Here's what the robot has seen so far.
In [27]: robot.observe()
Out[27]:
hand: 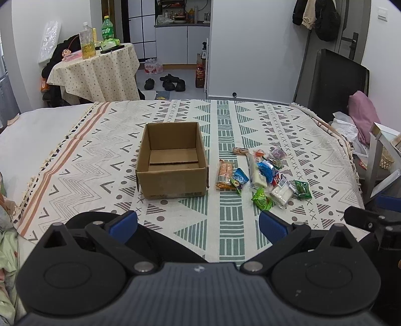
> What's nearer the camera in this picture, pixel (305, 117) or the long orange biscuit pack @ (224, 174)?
The closer one is the long orange biscuit pack @ (224, 174).
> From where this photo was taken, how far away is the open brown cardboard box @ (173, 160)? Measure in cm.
Maybe 52.9 cm.
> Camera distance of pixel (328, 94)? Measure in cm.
Looks like 69.7 cm.
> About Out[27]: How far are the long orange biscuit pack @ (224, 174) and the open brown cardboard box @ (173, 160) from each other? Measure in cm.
That's roughly 15.3 cm.
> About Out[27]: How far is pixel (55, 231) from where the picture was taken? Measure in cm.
It's roughly 6.9 cm from the lens.
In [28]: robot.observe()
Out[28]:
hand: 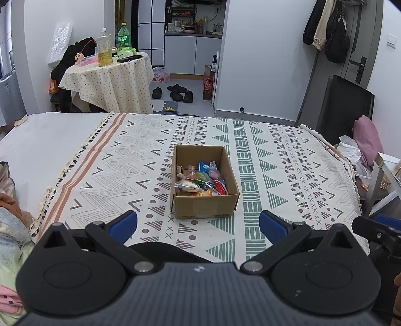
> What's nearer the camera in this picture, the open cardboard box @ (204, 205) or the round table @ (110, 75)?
I'd say the open cardboard box.
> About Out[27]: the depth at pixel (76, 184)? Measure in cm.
It's 45.7 cm away.
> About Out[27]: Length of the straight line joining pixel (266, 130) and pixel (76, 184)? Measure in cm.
They're about 67.3 cm apart.
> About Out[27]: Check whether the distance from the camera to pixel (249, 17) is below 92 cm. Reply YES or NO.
NO
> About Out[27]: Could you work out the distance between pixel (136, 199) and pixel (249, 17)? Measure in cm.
Best guess: 163.7 cm.
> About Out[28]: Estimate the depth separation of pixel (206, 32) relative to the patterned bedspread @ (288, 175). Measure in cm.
Pixel (206, 32) sits 185.4 cm further back.
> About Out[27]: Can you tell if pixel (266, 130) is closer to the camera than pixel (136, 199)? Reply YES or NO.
NO
